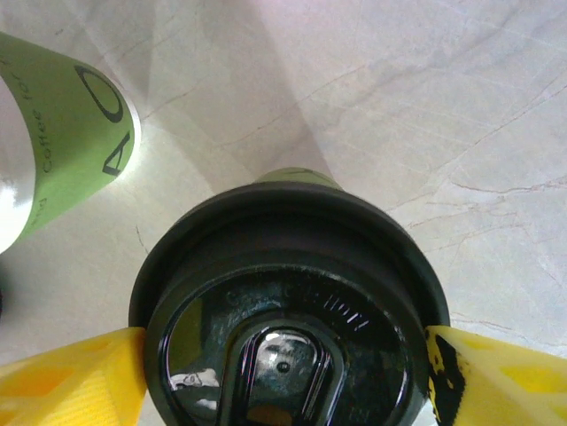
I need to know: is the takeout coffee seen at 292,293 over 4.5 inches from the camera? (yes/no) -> No.
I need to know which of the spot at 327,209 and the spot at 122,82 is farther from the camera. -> The spot at 122,82.
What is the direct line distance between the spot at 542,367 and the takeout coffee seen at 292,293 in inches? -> 2.1 inches.
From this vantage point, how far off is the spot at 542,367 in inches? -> 2.7 inches.
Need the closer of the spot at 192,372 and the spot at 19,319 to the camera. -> The spot at 192,372.
